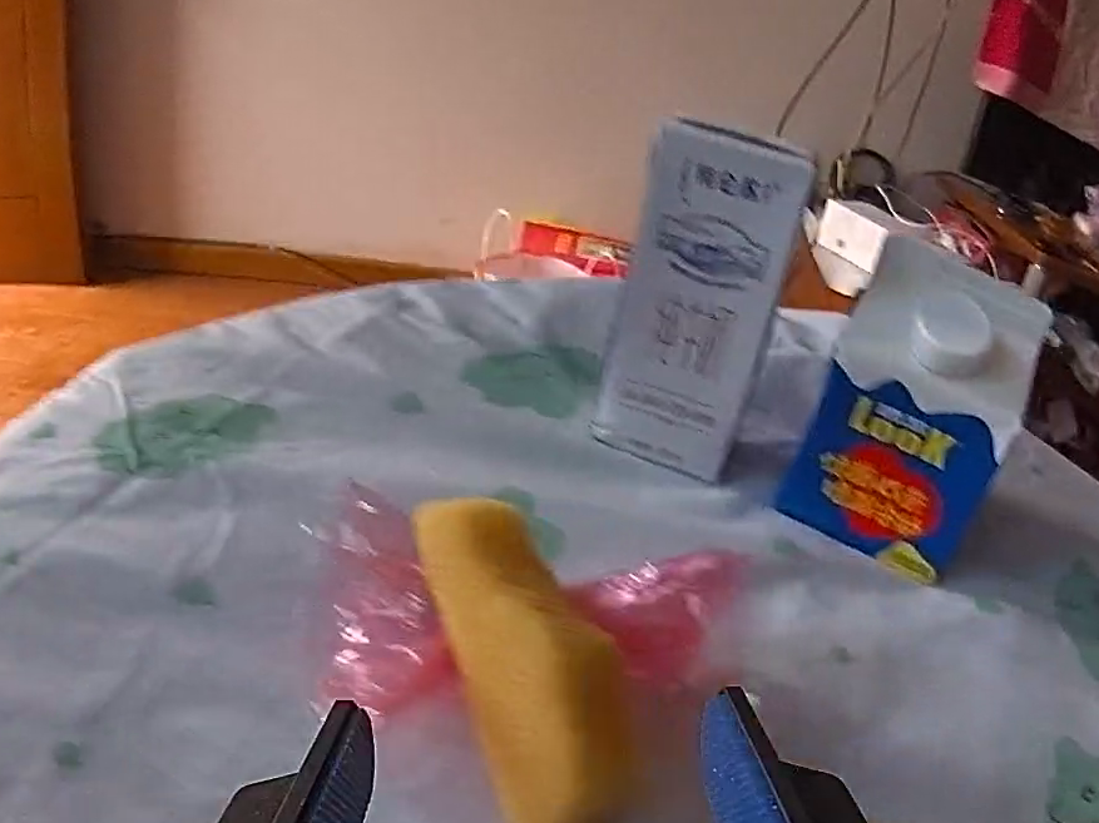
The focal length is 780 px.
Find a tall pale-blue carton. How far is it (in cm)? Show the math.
Position in the image: (702, 311)
Endpoints: (624, 282), (775, 320)
Size in the image = √((775 − 624)² + (320 − 282)²) = 156 px
Real size ≈ 5.6 cm
Distance from the camera = focal length × real size ÷ size in the image = 780 × 5.6 ÷ 156 = 28.0 cm
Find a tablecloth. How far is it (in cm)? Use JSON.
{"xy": [163, 574], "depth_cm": 21.8}
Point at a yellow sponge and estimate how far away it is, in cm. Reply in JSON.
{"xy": [526, 674], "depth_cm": 16.6}
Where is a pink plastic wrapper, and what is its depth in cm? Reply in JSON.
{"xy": [664, 611], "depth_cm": 20.4}
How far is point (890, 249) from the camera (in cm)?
25.0
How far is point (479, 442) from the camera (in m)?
0.293
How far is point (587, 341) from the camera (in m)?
0.362
